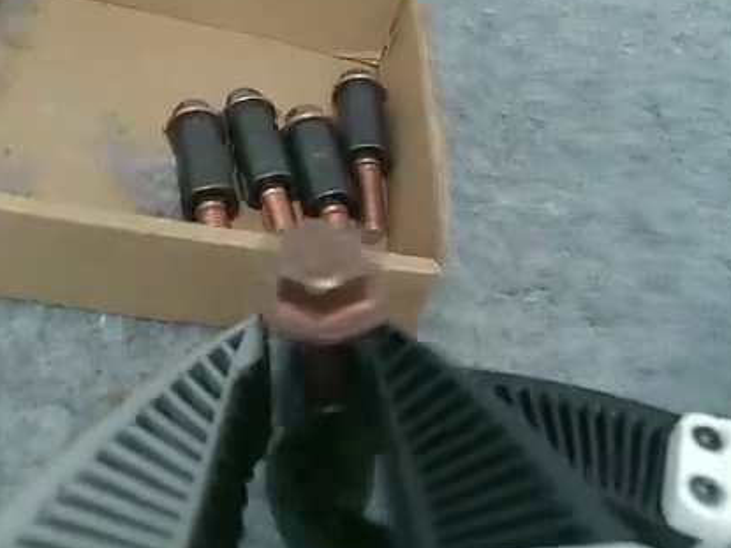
Q1. please estimate depth for the bolt at <323, 279>
A. 2.1 inches
B. 4.6 inches
A1. B

Q2. please estimate depth for the surface at <717, 152>
A. 6.4 inches
B. 13.9 inches
C. 9.5 inches
A2. B

Q3. please estimate depth for the surface at <187, 50>
A. 6.0 inches
B. 1.3 inches
C. 12.6 inches
D. 2.8 inches
A3. C

Q4. please estimate depth for the surface at <564, 41>
A. 15.1 inches
B. 60.7 inches
C. 7.5 inches
D. 30.3 inches
A4. A

Q5. please estimate depth for the surface at <710, 372>
A. 24.0 inches
B. 7.1 inches
C. 10.7 inches
D. 16.0 inches
A5. C

Q6. please estimate depth for the surface at <409, 189>
A. 18.2 inches
B. 10.4 inches
A6. B

